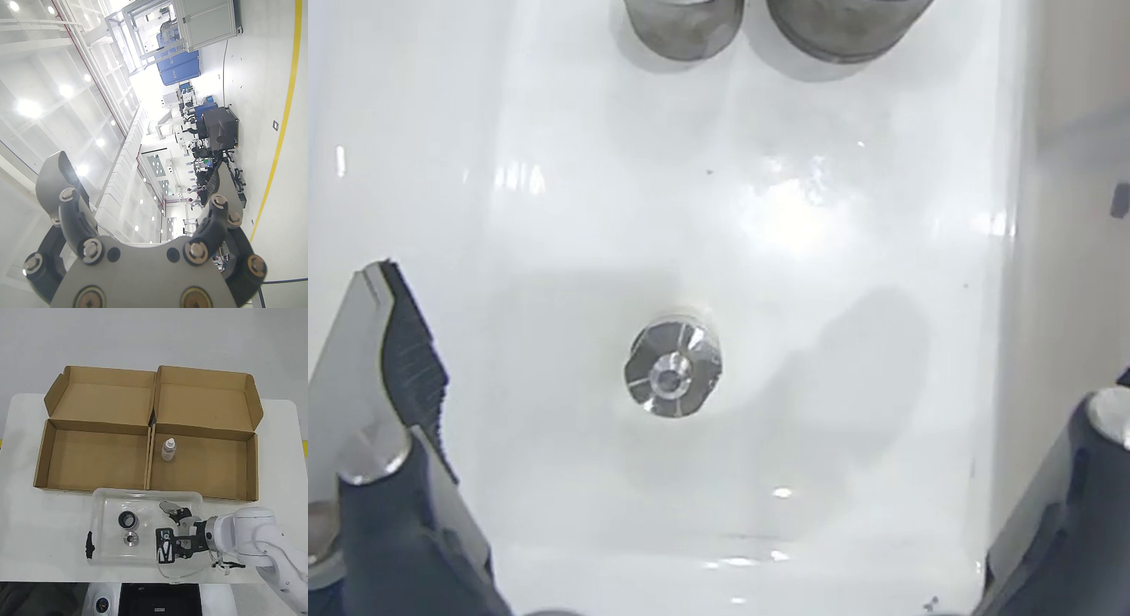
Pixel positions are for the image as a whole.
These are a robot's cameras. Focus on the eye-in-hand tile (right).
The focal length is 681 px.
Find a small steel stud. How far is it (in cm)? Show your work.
Pixel: (670, 364)
Endpoints: (644, 408), (704, 323)
Size in pixels = √((704 − 644)² + (408 − 323)²) = 104 px
Physical size ≈ 2.5 cm
Distance from the camera = focal length × physical size / size in pixels = 681 × 2.5 / 104 = 16.4 cm
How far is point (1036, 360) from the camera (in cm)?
21.4
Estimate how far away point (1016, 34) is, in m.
0.230
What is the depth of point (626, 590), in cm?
21.3
